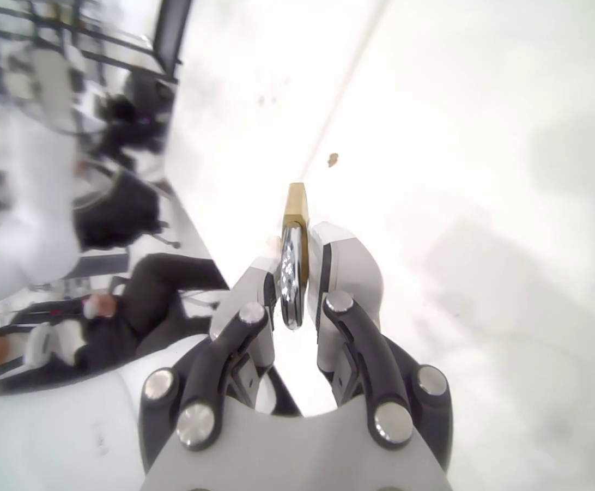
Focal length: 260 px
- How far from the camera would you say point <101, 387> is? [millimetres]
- approx. 337 millimeters
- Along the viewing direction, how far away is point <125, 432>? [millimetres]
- approx. 297 millimeters
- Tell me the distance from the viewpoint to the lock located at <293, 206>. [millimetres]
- approx. 116 millimeters
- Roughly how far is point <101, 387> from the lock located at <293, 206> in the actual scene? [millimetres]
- approx. 397 millimeters
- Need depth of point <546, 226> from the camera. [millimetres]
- approx. 133 millimeters
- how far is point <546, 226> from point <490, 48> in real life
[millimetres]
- approx. 109 millimeters
